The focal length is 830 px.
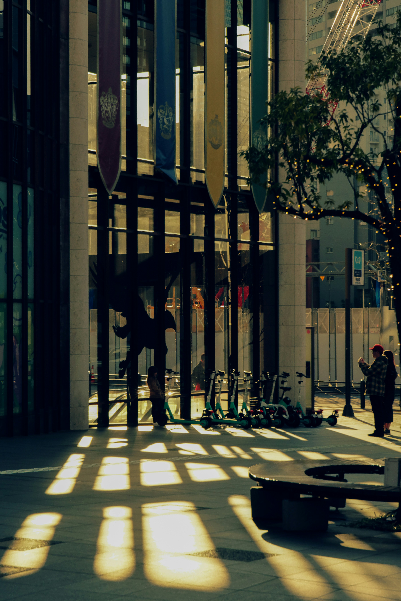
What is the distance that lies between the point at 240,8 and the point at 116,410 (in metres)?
11.5

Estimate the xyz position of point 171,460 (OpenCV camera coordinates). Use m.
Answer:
(-0.45, 2.48, 12.86)

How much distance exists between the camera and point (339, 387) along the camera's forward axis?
99.3 feet

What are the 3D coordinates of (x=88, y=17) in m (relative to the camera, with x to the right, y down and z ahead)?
(-2.51, -6.35, 18.50)

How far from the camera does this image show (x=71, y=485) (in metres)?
10.2

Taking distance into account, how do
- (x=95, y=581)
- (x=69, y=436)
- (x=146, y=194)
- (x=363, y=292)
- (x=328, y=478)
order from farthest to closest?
(x=363, y=292) > (x=146, y=194) > (x=69, y=436) > (x=328, y=478) > (x=95, y=581)

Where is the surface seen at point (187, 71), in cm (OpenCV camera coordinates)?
(-33, -564, 2034)

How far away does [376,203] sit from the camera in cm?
964

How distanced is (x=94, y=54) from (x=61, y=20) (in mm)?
1144

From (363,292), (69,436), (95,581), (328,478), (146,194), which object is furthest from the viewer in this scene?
(363,292)

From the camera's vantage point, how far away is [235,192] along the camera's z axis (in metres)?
22.1

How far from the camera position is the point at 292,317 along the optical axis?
912 inches

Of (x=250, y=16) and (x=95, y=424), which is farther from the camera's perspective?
(x=250, y=16)

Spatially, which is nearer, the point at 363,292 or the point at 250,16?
the point at 250,16

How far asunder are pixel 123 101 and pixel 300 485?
13.4 m

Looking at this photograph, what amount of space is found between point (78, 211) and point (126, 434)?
192 inches

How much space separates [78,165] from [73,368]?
4.38 metres

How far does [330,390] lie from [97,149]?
15.8 meters

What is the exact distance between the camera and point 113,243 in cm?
1883

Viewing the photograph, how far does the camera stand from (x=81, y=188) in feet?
58.5

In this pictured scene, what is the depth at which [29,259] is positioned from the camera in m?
16.7

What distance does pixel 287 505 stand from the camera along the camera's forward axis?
7.52m

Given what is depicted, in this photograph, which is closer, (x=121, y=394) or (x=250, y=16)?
(x=121, y=394)
